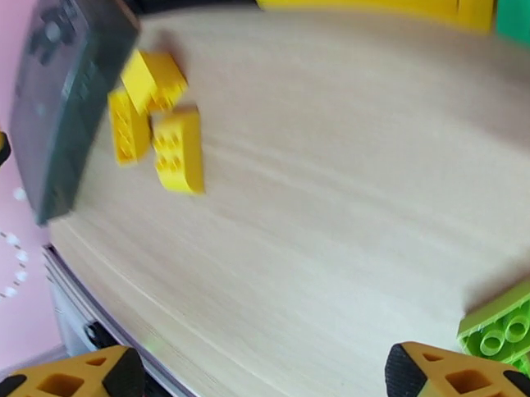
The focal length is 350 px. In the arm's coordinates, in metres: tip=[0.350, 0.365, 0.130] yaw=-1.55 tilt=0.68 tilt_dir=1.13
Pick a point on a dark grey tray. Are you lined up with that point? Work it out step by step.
Dark grey tray: pixel (63, 77)
Going straight down, the gripper lands at: (387, 248)
Offset right in the image ≈ -0.267 m
Offset up in the image ≈ 0.124 m
Image right, in the arm's axes = (cos(yaw), sin(yaw)) = (cos(-1.55), sin(-1.55)) = (0.021, -1.000)
Image up, in the arm's axes = (-sin(yaw), cos(yaw)) = (1.000, 0.021)
Move = offset right × image right + offset up × image up = -0.267 × (0.021, -1.000) + 0.124 × (1.000, 0.021) = (0.118, 0.270) m
Goal = tip + move = (0.350, 0.365) + (0.118, 0.270) = (0.468, 0.635) m
Length of the move = √(0.118² + 0.270²) = 0.295 m
Lined up (within 0.02 m)? 0.295 ≥ 0.02, so no
